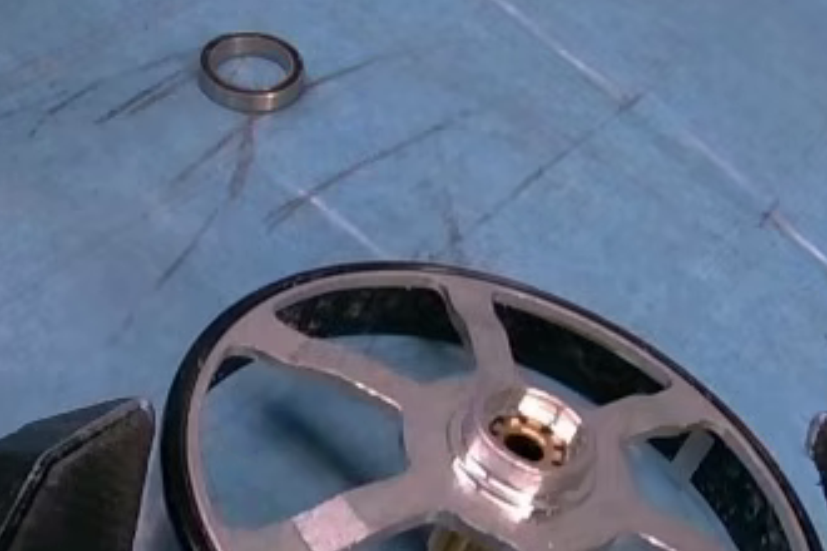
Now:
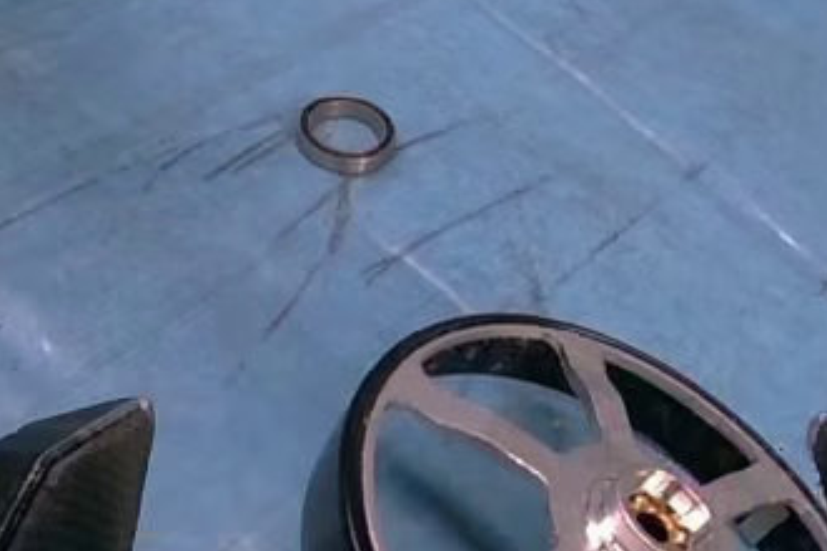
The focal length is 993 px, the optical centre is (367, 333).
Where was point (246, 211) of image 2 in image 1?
[140, 155]
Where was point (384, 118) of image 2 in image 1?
[293, 54]
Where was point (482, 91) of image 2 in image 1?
[401, 24]
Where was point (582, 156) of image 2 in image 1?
[508, 89]
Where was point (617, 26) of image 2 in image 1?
out of view
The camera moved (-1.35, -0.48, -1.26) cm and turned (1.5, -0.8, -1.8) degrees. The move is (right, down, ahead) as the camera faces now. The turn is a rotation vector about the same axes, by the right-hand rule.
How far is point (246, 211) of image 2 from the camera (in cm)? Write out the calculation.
Same point in image 1: (140, 155)
Lens distortion: small
Corrected for the turn = (140, 155) rotated by (-1.5, 0.8, 1.8) degrees = (161, 175)
Parallax in x = 161 - 246 = -85 px
Pixels from centre = 161 - 367 = -206 px
Depth = (focal length * move right - pixels from centre * move ahead) / parallax = (993 * (-1.35) - (-206) * (-1.26)) / (-85) = (-1340.55 - 259.56) / (-85) = -1600.11 / (-85) = 18.8 cm
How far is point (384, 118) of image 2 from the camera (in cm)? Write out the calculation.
Same point in image 1: (293, 54)
Lens distortion: small
Corrected for the turn = (293, 54) rotated by (-1.5, 0.8, 1.8) degrees = (316, 80)
Parallax in x = 316 - 384 = -68 px
Pixels from centre = 316 - 367 = -51 px
Depth = (focal length * move right - pixels from centre * move ahead) / parallax = (993 * (-1.35) - (-51) * (-1.26)) / (-68) = (-1340.55 - 64.26) / (-68) = -1404.81 / (-68) = 20.7 cm
